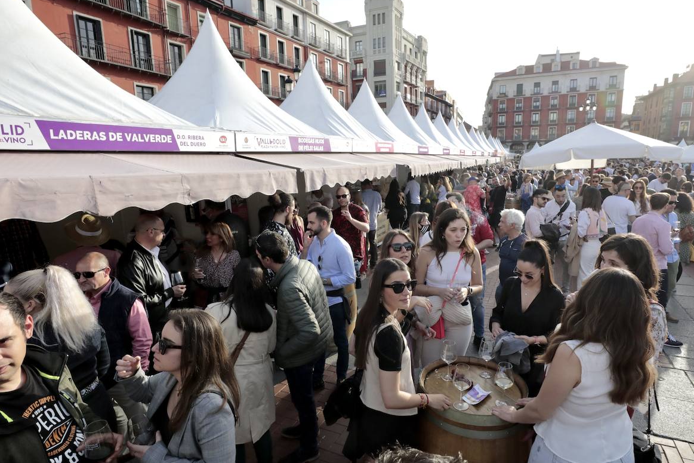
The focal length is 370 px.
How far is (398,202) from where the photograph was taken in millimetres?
9705

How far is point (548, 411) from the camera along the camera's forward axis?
1694 mm

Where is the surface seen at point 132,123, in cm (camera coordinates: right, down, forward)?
(-221, -112, 398)

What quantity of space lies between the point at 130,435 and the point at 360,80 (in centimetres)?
5048

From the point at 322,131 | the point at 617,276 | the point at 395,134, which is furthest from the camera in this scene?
the point at 395,134

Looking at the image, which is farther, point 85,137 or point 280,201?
point 280,201

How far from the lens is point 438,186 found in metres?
12.7

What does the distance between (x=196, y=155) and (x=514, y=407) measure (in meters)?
4.34

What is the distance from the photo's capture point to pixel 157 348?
1771mm

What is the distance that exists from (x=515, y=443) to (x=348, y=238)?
4188 millimetres

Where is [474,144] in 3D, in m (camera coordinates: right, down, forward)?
(10.07, -6.86, 29.11)

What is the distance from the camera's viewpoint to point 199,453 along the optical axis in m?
1.68

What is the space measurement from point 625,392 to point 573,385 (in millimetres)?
214

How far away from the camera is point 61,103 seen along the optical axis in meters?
3.61

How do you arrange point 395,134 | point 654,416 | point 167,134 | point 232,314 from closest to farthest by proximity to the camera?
point 232,314 < point 654,416 < point 167,134 < point 395,134

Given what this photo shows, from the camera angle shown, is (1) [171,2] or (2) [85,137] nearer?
(2) [85,137]

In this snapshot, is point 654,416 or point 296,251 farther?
point 296,251

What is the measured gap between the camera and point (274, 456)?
295cm

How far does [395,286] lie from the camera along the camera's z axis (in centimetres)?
213

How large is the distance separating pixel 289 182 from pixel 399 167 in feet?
19.2

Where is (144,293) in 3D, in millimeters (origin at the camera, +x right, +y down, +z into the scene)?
(-1714, 524, 3242)

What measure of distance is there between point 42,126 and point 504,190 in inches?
399

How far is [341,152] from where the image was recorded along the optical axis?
316 inches
